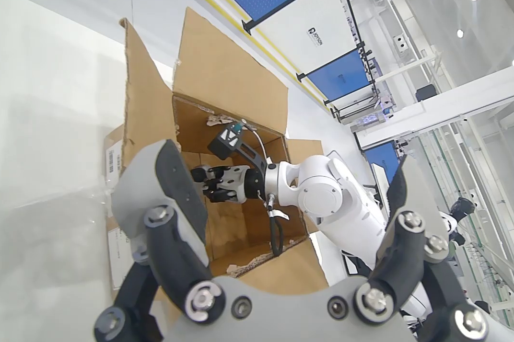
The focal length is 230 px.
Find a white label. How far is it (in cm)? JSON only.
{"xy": [113, 154], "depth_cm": 34.1}
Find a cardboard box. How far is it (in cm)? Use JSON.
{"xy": [218, 78], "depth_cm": 35.5}
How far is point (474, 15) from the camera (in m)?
5.784
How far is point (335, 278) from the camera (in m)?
2.381
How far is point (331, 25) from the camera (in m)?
2.726
